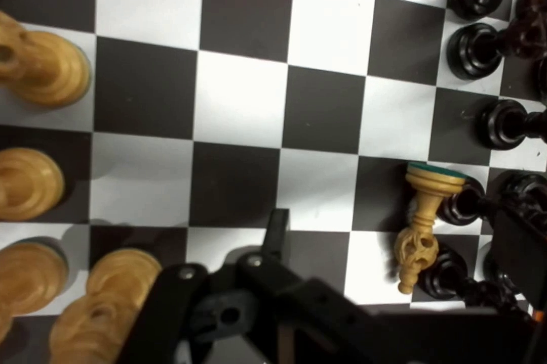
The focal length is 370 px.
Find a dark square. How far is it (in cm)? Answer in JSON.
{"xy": [145, 87], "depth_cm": 15.8}
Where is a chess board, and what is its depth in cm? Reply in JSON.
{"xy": [264, 105], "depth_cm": 17.2}
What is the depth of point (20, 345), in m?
0.157
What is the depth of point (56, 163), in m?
0.152
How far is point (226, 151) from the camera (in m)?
0.170
